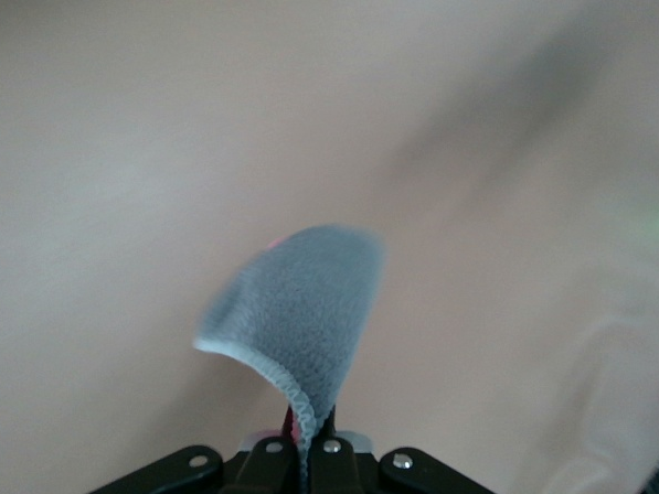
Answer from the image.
- distance the point at (509, 324) to the point at (378, 3) (mm): 483
- the point at (390, 476) distance from the point at (91, 27) (mm): 505
- Distance (the point at (176, 393), the point at (509, 254)) (mm): 491
- greater camera distance (the point at (91, 27), the point at (509, 324)): point at (509, 324)
